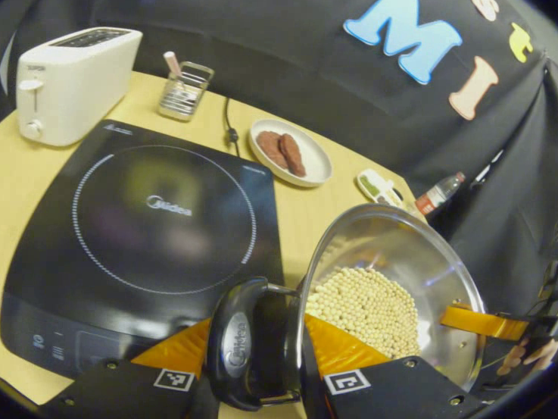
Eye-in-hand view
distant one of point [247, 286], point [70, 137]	point [70, 137]
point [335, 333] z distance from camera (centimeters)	11
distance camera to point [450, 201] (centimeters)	83
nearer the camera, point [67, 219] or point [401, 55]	point [67, 219]
